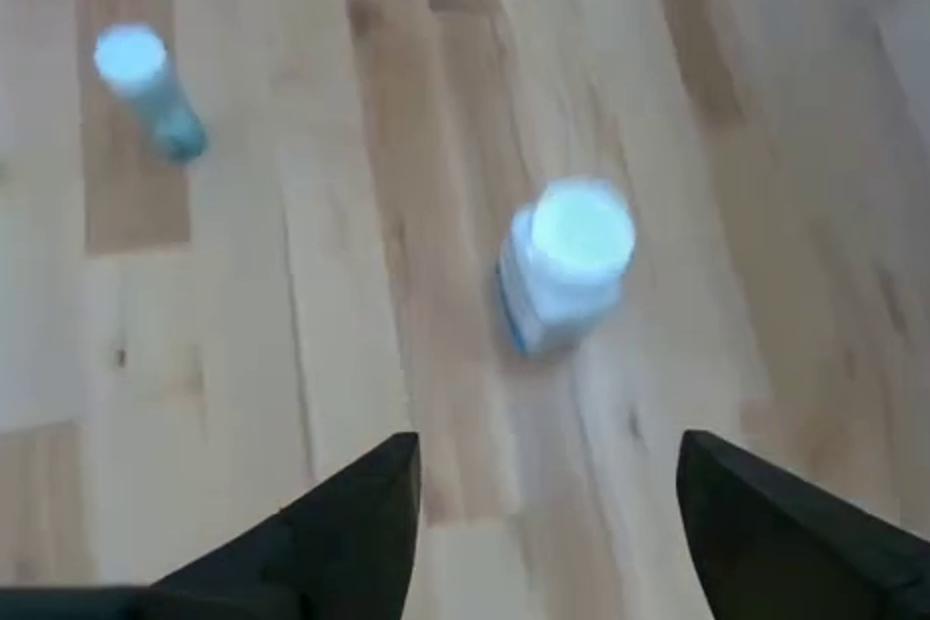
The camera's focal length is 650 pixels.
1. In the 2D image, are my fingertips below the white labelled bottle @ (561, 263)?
yes
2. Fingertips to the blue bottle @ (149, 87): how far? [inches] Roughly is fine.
10 in
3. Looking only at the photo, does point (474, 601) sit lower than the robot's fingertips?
yes
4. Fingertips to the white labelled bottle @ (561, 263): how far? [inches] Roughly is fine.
5 in
